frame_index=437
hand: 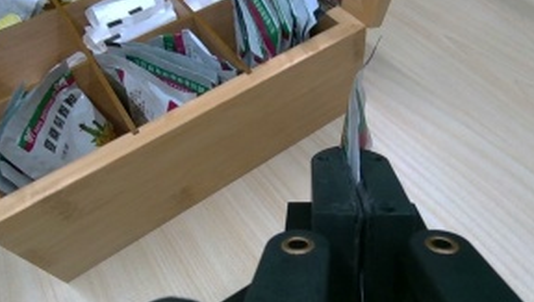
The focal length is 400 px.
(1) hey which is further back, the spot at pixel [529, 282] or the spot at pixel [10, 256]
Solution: the spot at pixel [10, 256]
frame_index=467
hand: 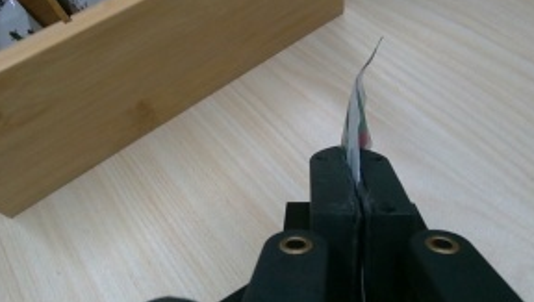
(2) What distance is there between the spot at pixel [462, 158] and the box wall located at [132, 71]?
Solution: 172 millimeters
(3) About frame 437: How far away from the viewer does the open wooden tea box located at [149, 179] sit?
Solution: 233 millimeters
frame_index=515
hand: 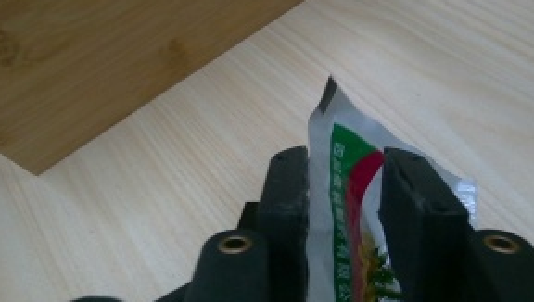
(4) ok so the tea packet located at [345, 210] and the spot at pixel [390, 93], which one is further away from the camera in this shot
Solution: the spot at pixel [390, 93]
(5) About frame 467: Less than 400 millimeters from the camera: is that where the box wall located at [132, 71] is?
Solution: yes
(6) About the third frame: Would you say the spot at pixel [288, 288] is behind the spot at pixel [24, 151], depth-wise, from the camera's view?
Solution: no
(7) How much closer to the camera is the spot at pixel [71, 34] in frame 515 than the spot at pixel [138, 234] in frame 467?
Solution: 40 millimeters
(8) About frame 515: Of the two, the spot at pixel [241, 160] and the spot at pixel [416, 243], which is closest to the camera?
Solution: the spot at pixel [416, 243]
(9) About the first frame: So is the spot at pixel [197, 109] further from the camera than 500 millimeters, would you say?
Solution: no
